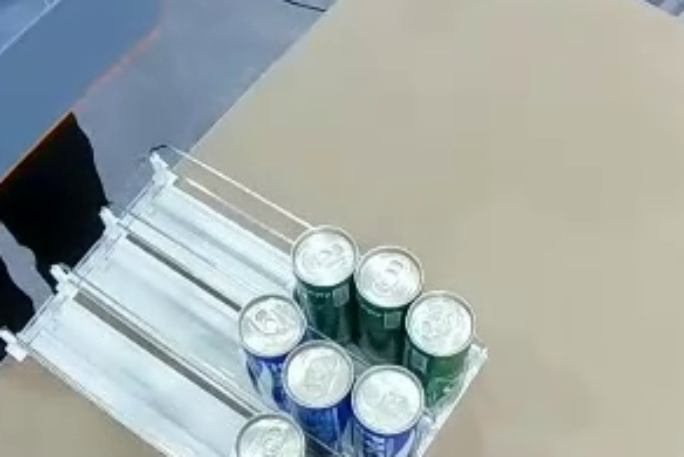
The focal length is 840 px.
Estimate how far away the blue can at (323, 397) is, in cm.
59.1
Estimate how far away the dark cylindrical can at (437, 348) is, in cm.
60.6
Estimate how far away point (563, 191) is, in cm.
82.2
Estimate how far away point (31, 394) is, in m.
0.752
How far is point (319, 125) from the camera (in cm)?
86.2
